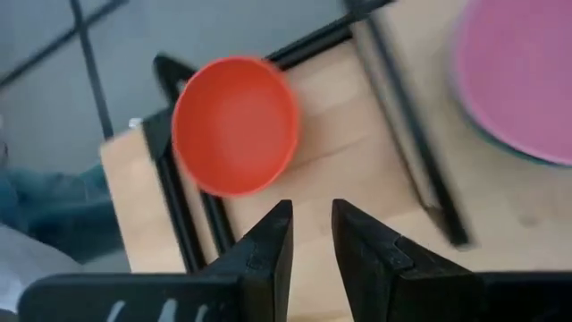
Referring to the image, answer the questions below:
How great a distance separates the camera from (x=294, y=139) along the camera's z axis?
285 millimetres

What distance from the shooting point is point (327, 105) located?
0.346 meters

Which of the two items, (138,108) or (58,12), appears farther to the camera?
(58,12)

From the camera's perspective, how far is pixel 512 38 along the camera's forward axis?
0.682ft

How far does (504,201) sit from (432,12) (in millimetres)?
197

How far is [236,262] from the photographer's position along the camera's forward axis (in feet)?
0.200

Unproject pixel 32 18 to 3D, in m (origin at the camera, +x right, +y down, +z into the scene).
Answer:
(-1.553, -0.885, 1.744)

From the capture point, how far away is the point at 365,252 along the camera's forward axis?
7.1 cm

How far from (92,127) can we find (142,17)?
66.1 cm

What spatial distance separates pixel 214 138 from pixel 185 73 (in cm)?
10.8

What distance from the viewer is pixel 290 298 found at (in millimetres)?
354

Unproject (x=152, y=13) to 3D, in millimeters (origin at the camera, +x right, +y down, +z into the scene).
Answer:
(-709, -783, 1497)

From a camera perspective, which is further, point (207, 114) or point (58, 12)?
point (58, 12)

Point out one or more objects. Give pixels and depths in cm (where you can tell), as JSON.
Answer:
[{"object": "red bowl", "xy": [234, 125], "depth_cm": 37.4}, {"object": "pink bowl", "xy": [518, 76]}]

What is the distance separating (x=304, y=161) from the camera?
353 mm

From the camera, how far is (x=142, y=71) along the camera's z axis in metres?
1.513

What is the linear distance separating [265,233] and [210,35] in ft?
4.975

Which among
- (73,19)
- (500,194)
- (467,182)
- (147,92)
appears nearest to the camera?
(467,182)
